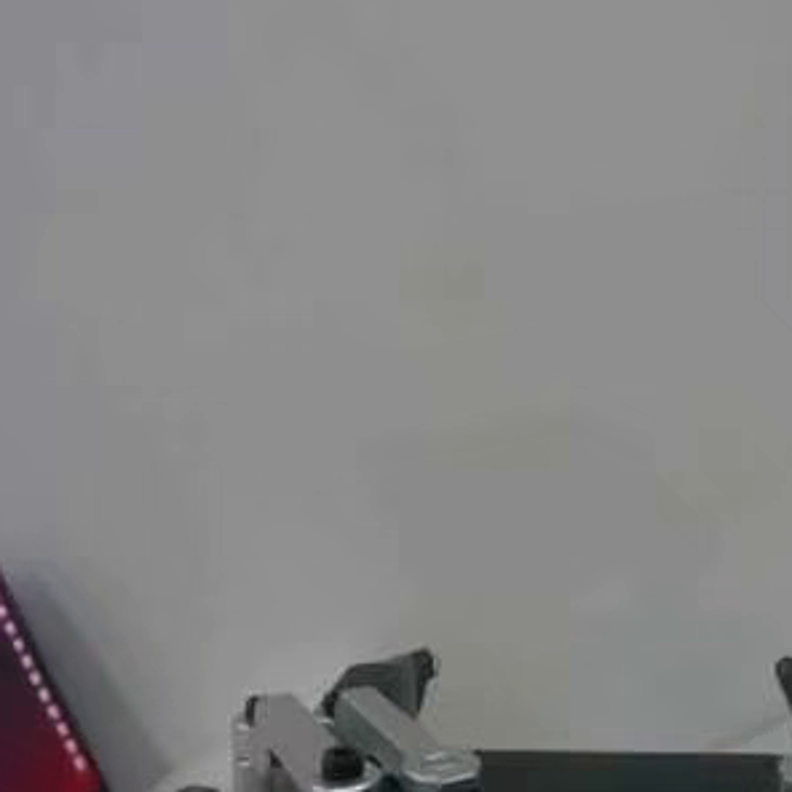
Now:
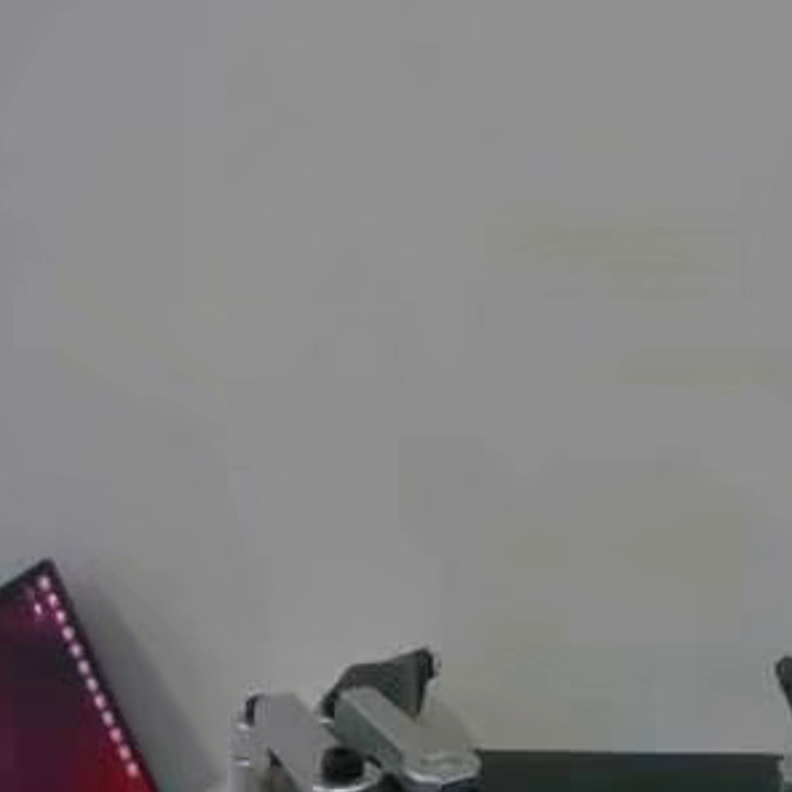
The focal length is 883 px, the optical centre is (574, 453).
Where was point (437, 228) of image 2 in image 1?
[380, 217]
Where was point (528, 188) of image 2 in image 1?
[470, 177]
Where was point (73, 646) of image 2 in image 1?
[15, 641]
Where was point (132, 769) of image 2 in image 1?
[79, 763]
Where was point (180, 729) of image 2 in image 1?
[128, 722]
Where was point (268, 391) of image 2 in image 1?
[212, 382]
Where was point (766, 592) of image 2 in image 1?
[710, 575]
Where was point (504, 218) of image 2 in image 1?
[446, 206]
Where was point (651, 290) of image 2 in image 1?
[593, 278]
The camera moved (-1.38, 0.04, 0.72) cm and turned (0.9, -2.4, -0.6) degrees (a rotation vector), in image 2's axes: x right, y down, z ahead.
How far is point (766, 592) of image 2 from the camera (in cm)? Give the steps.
Same point in image 1: (710, 575)
Lens distortion: small
With the camera's turn undone = (710, 575) rotated by (-0.9, 2.4, 0.6) degrees = (747, 592)
Disparity in x = 747 − 766 = -19 px
Pixels from centre = 747 − 574 = 173 px
Depth = (focal length × move right − pixels from centre × move ahead) / disparity = (883 × (-1.38) − 173 × 0.72) / (-19) = (-1218.54 − 124.56) / (-19) = -1343.1 / (-19) = 70.7 cm
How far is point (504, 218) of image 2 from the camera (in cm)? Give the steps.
Same point in image 1: (446, 206)
Lens distortion: small
With the camera's turn undone = (446, 206) rotated by (-0.9, 2.4, 0.6) degrees = (487, 221)
Disparity in x = 487 − 504 = -17 px
Pixels from centre = 487 − 574 = -87 px
Depth = (focal length × move right − pixels from centre × move ahead) / disparity = (883 × (-1.38) − (-87) × 0.72) / (-17) = (-1218.54 − (-62.64)) / (-17) = -1155.9 / (-17) = 68.0 cm
